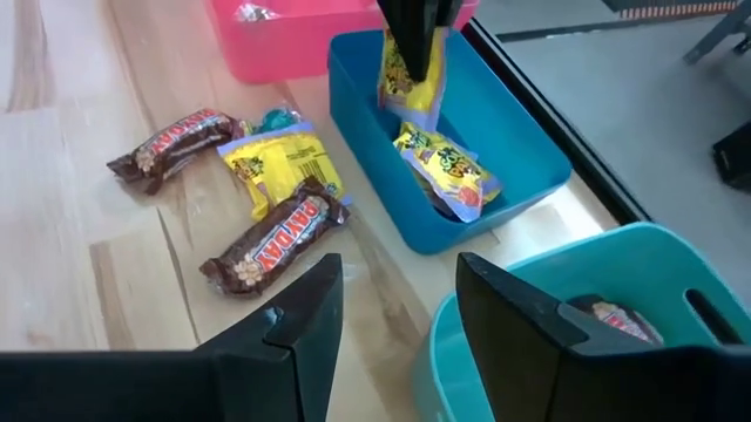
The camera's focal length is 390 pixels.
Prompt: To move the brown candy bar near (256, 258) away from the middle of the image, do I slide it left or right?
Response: left

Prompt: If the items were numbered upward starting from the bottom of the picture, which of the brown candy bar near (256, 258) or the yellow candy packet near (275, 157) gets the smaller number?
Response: the brown candy bar

